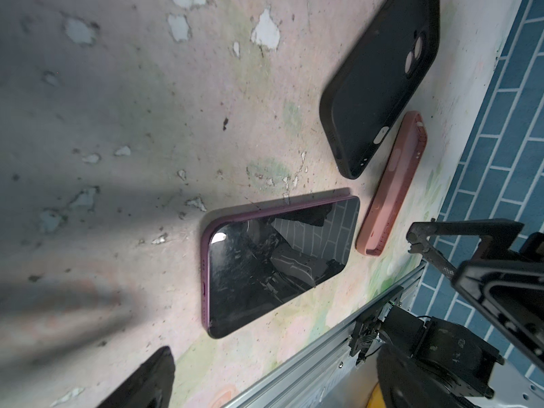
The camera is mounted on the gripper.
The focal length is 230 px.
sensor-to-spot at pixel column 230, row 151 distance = 11.5 cm
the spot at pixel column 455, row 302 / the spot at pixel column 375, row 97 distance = 64.7 cm
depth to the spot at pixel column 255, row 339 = 17.1 cm
